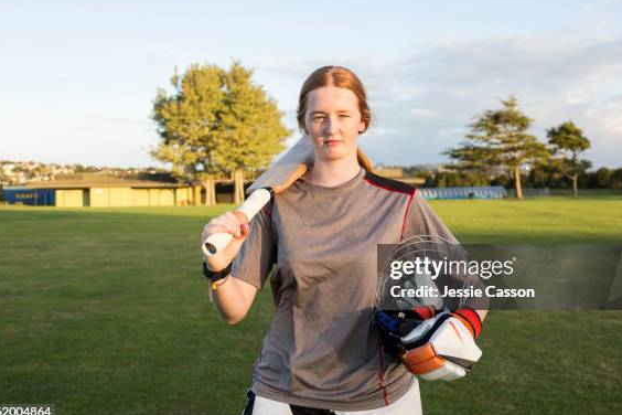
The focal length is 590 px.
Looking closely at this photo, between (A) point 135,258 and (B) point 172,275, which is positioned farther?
(A) point 135,258

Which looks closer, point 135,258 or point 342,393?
point 342,393

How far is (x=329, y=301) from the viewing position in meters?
2.35

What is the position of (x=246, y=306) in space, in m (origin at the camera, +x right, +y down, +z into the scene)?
(-0.28, 0.43, 2.58)

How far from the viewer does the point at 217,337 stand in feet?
25.2

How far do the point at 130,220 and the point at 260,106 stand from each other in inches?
1730

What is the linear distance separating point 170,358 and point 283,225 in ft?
15.7

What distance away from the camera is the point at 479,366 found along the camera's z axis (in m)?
6.41

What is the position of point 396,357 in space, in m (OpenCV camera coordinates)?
(0.34, 0.59, 2.34)

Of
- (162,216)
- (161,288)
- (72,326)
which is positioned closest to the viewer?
(72,326)

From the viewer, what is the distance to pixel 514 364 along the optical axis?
6.47 metres

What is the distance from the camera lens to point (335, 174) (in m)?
2.51

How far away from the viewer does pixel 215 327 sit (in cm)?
824

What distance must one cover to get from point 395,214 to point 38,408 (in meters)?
4.19

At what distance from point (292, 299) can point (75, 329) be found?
6.62m

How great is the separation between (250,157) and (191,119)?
334 inches

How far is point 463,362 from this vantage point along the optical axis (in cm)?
207

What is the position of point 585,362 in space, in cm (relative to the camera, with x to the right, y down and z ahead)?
(303, 171, 651)

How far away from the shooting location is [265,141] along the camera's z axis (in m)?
74.9

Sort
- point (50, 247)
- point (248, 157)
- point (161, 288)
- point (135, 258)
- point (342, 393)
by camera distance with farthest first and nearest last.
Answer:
1. point (248, 157)
2. point (50, 247)
3. point (135, 258)
4. point (161, 288)
5. point (342, 393)

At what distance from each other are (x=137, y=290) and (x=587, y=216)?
2643cm

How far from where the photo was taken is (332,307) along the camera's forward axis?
2345 millimetres

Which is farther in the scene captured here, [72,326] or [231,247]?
[72,326]
